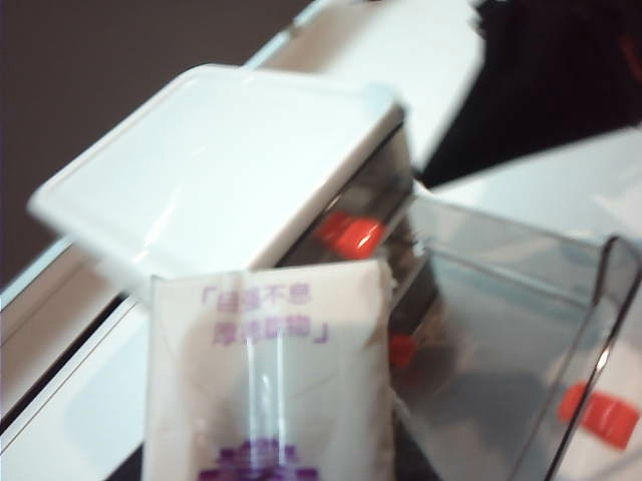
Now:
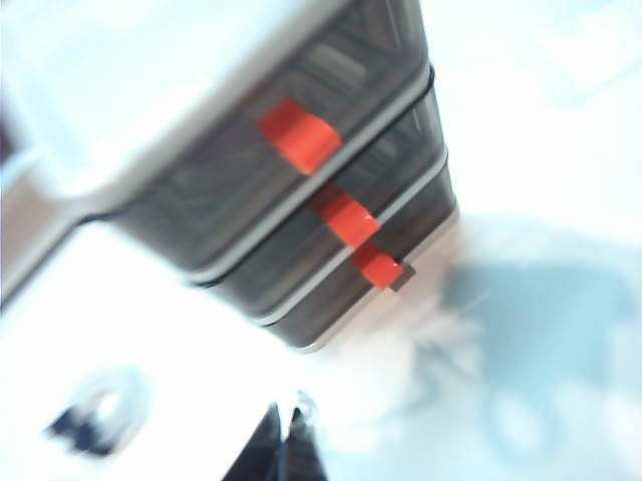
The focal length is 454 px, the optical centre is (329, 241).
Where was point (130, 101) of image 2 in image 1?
[206, 217]
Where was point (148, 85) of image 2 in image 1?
[219, 205]
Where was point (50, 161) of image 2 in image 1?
[143, 266]
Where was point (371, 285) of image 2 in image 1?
hidden
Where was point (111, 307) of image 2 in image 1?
[115, 423]
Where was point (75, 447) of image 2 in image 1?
out of view
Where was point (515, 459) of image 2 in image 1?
out of view
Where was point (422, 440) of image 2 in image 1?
out of view
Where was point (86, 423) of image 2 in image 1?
out of view
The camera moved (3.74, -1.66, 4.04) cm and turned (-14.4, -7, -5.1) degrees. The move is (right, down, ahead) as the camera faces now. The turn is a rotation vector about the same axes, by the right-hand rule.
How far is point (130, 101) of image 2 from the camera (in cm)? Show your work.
Match in image 1: (206, 217)
Lens distortion: small
With the camera's turn undone = (206, 217) rotated by (14.4, 7, 5.1) degrees = (267, 92)
Disparity in x = 267 − 130 = 137 px
Pixels from centre = 267 − 329 = -62 px
Depth = (focal length × move right − pixels from centre × move ahead) ÷ disparity = (454 × 3.74 − (-62) × 4.04) ÷ 137 = (1697.96 − (-250.48)) ÷ 137 = 1948.44 ÷ 137 = 14.2 cm
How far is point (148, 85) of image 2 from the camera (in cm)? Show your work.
Match in image 1: (219, 205)
Lens distortion: small
With the camera's turn undone = (219, 205) rotated by (14.4, 7, 5.1) degrees = (281, 80)
Disparity in x = 281 − 148 = 133 px
Pixels from centre = 281 − 329 = -48 px
Depth = (focal length × move right − pixels from centre × move ahead) ÷ disparity = (454 × 3.74 − (-48) × 4.04) ÷ 133 = (1697.96 − (-193.92)) ÷ 133 = 1891.88 ÷ 133 = 14.2 cm
